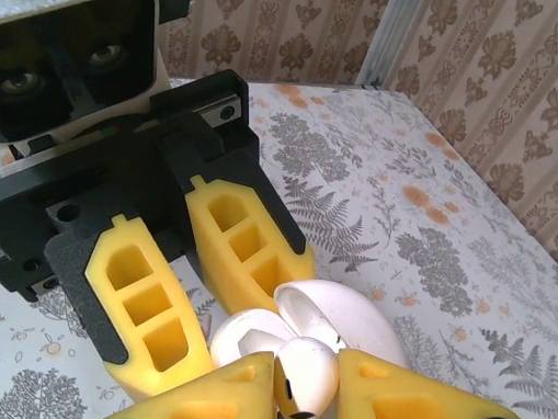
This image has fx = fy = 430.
How far back is the spot at (519, 94) relative to the white earbud located at (308, 373), as seen by the camera?
Options: 0.523 m | 0.353 m
-> 0.523 m
Where along the depth axis is the spot at (546, 95), counting from the camera?
Options: 0.860 m | 0.569 m
-> 0.569 m
What's the depth of the spot at (81, 417) in this frame?
Options: 0.192 m | 0.304 m
-> 0.304 m
How much distance lies between the white earbud located at (308, 373) and the spot at (519, 94), point to point?
Options: 0.140 m | 0.658 m | 0.235 m | 0.393 m
-> 0.658 m
